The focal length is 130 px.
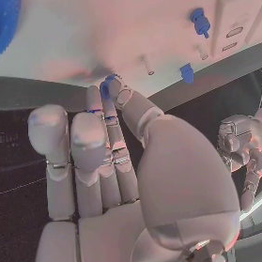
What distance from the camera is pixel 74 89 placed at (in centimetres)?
15.3

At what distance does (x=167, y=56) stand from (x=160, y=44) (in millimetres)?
33

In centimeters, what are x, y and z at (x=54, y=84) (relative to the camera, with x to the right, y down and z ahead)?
(-8.6, -4.0, 12.3)

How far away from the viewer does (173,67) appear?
18.8cm

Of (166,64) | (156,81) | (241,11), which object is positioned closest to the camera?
(241,11)

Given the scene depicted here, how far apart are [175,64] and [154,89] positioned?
0.092 meters

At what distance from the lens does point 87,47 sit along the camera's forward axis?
0.095 metres

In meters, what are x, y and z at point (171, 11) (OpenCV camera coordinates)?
(0.031, -0.078, 0.082)

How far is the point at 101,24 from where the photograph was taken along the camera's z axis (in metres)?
0.079

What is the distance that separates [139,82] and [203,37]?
0.113m

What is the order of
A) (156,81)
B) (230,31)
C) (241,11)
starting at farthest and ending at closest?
1. (156,81)
2. (230,31)
3. (241,11)

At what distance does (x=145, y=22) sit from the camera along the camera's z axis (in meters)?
0.089

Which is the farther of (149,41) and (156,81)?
(156,81)

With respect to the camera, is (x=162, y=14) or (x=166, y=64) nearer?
(x=162, y=14)

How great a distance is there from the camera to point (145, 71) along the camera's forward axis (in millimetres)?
175

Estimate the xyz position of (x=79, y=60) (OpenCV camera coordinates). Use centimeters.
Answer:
(-4.9, -5.1, 10.6)

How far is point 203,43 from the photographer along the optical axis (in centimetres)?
13.7

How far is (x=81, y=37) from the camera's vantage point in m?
0.083

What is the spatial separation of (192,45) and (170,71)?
0.214 feet

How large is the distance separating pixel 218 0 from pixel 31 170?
617 mm

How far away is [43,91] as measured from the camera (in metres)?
0.125

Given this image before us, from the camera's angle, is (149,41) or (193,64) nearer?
(149,41)

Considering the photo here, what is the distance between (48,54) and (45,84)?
0.041 metres
